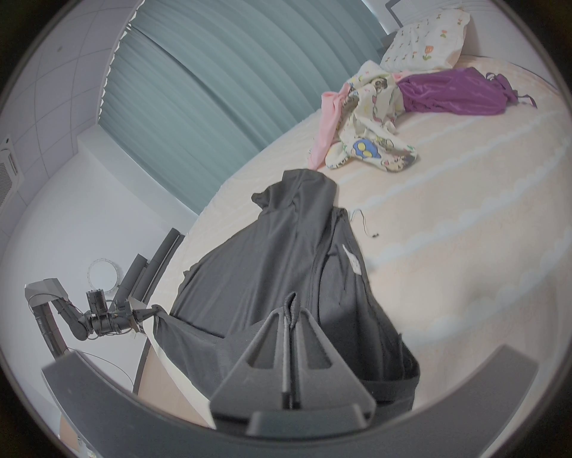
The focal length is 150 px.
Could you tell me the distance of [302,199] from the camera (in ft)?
0.803

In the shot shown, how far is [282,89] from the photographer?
1090 millimetres

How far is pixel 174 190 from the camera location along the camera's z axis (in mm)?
2066

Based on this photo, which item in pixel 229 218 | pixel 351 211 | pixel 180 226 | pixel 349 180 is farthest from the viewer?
pixel 180 226

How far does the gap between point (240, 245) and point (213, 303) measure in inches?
5.27

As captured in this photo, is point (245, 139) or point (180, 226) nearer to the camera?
point (245, 139)

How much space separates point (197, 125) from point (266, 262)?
1.882 meters

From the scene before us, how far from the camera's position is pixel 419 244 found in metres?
0.113

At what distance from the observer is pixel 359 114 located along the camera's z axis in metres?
0.201

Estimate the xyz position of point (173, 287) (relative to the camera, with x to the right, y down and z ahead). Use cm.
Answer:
(-45.4, 23.8, 51.7)

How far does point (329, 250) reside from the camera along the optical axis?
0.581 ft

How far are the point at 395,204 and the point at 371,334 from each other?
0.450 ft

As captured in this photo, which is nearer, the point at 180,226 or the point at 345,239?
the point at 345,239

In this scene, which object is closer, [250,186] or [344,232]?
[344,232]

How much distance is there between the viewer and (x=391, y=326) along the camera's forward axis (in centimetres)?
9.2

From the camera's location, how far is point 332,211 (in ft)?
0.669

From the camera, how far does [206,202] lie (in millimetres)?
2218

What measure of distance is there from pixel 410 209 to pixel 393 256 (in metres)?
0.058

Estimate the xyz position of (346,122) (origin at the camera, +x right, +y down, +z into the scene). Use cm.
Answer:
(11.3, -19.8, 24.2)

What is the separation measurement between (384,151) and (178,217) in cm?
274.0

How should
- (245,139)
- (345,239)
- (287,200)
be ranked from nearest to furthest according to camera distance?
(345,239)
(287,200)
(245,139)

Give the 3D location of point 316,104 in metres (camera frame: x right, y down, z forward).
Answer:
(0.284, -1.132, 1.162)

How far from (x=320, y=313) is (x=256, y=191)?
448 mm
